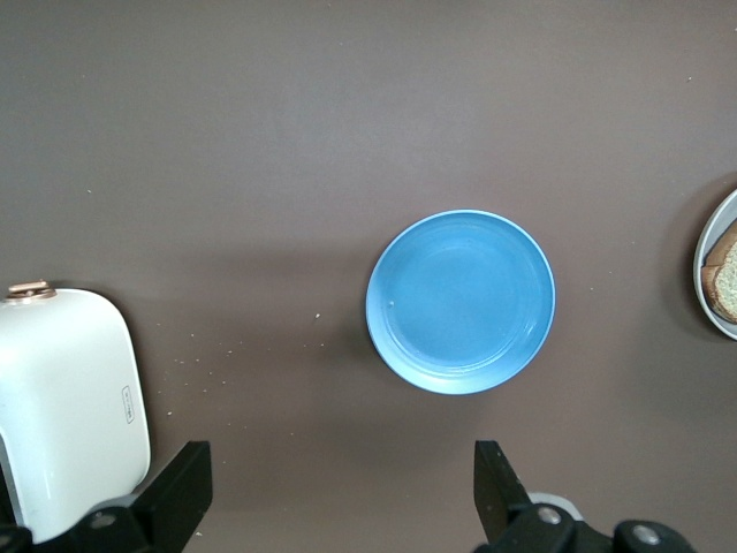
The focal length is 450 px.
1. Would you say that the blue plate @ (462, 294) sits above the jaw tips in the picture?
yes
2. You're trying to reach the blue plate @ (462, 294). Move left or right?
right
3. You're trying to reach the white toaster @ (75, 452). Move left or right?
left
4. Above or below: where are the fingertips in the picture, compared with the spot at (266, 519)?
above
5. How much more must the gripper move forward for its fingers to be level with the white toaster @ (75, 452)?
18.8 centimeters
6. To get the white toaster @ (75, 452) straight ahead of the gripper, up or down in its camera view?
down
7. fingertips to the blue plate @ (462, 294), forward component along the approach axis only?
32.0 centimeters
